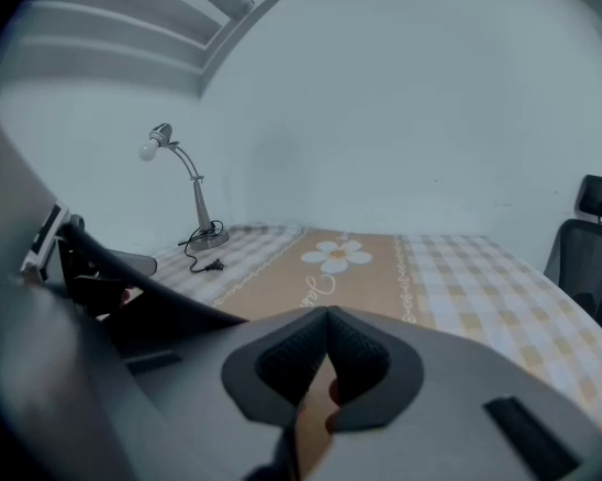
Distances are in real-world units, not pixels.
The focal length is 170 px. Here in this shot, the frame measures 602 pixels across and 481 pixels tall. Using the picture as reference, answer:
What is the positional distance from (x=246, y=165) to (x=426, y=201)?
2.286ft

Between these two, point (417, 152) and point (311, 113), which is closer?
point (417, 152)

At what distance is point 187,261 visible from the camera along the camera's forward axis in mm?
472

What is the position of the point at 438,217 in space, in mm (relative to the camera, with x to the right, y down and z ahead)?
(437, -65, 416)

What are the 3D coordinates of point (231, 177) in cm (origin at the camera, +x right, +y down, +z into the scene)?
(-32.4, -28.1, 70.6)

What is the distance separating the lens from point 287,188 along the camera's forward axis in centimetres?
60.7

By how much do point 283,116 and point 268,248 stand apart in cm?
47.3

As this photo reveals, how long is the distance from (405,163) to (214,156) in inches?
32.27

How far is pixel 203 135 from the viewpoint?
70.2 cm

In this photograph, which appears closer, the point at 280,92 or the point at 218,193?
the point at 280,92

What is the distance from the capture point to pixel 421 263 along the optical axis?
31.2 cm

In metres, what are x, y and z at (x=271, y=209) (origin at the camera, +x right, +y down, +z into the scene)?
(-0.121, -0.127, 0.669)

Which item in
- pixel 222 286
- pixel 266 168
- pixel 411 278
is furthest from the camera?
pixel 266 168

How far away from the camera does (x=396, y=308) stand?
22.1 centimetres

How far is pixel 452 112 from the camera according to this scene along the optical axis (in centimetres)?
28.2

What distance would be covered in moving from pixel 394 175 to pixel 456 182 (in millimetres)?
203

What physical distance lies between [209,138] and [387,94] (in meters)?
0.80

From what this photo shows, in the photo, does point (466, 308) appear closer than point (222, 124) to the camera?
Yes

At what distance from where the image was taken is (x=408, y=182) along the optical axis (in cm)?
42.4

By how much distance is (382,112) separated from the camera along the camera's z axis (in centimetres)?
37.7

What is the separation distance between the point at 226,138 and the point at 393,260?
809 millimetres

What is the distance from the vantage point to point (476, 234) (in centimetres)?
37.0

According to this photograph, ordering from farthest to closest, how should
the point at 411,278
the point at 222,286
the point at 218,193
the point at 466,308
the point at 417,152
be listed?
the point at 218,193
the point at 417,152
the point at 222,286
the point at 411,278
the point at 466,308
